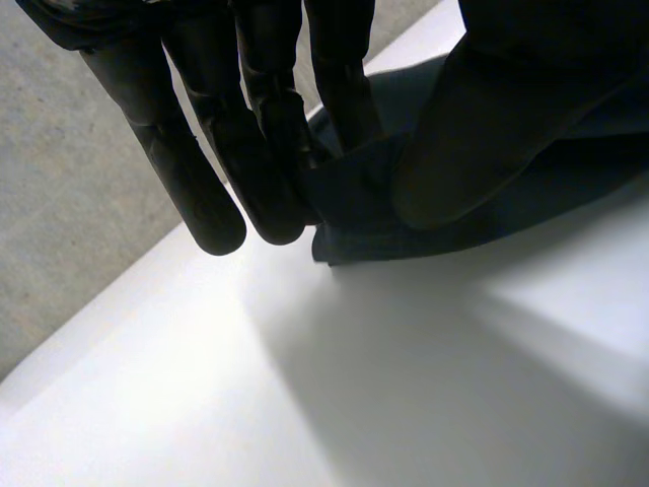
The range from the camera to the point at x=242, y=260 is 31.3 centimeters.
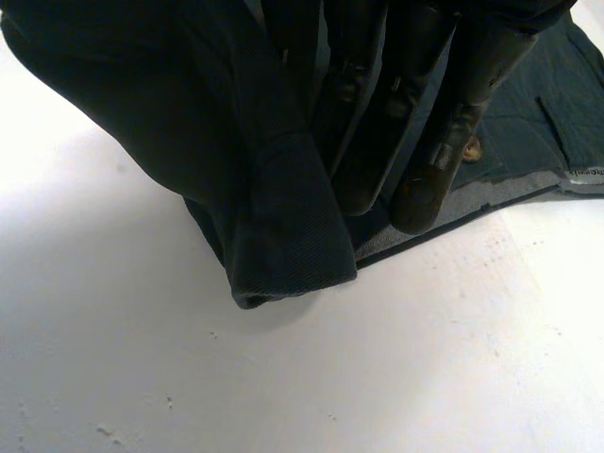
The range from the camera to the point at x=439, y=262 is 17.1 centimeters.
